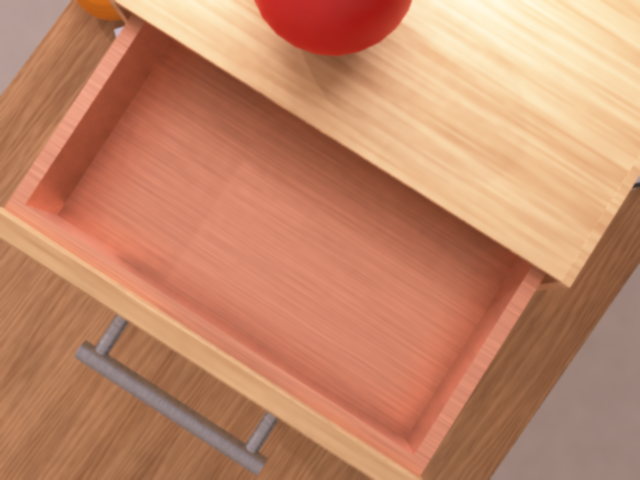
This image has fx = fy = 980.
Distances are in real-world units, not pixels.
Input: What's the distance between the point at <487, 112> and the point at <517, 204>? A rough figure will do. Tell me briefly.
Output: 47 mm or so.
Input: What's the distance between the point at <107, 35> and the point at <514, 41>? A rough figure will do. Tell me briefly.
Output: 526 mm or so.
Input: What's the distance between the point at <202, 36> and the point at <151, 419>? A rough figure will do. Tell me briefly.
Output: 488 mm or so.
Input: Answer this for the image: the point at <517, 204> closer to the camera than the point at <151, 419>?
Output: Yes.
